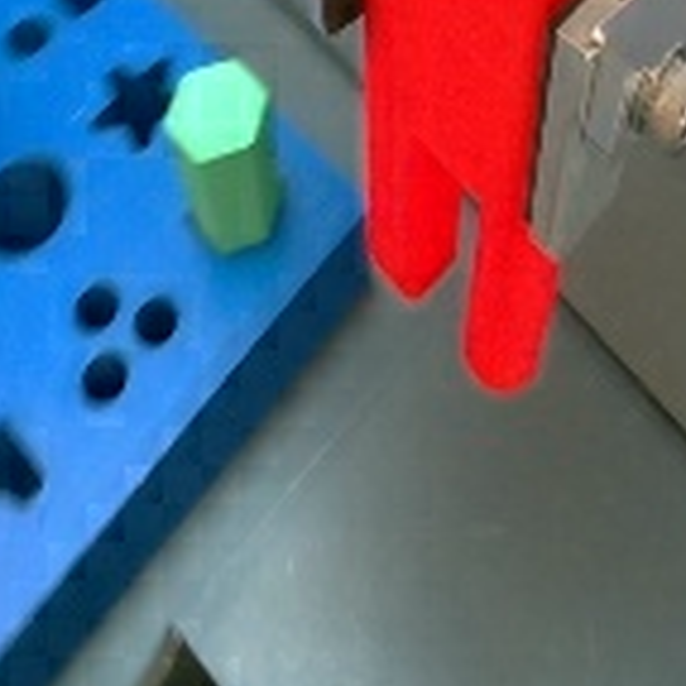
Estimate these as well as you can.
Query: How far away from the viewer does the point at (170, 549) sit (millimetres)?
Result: approx. 344 millimetres
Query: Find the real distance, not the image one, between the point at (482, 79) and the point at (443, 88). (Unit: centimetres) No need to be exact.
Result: approx. 1 centimetre
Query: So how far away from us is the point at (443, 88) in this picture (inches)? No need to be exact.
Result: approx. 5 inches
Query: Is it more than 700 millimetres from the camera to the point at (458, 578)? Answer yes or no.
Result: no
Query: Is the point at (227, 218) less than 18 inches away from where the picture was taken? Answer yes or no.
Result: yes
